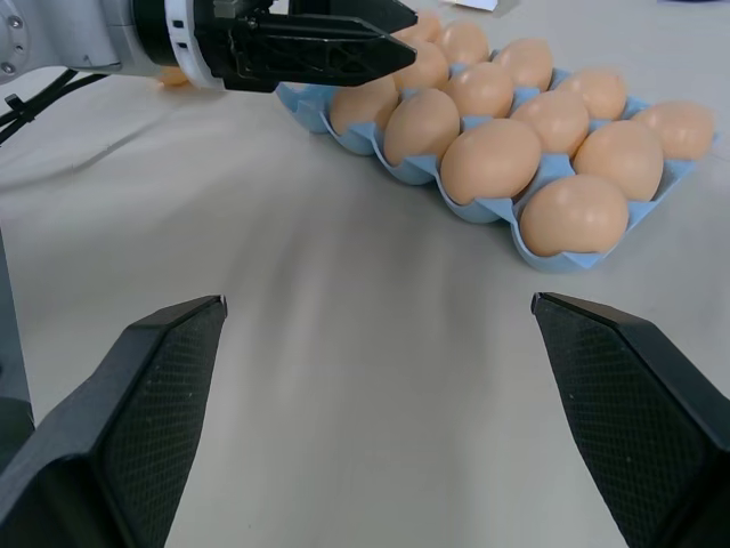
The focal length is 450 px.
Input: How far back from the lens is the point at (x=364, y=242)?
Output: About 240 mm.
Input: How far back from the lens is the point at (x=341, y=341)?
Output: About 198 mm.
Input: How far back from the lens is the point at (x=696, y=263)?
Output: About 220 mm.
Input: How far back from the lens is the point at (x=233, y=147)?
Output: About 307 mm.
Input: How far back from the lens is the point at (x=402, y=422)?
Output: About 172 mm.
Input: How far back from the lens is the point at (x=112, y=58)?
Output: About 206 mm.
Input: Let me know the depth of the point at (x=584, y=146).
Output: About 232 mm.
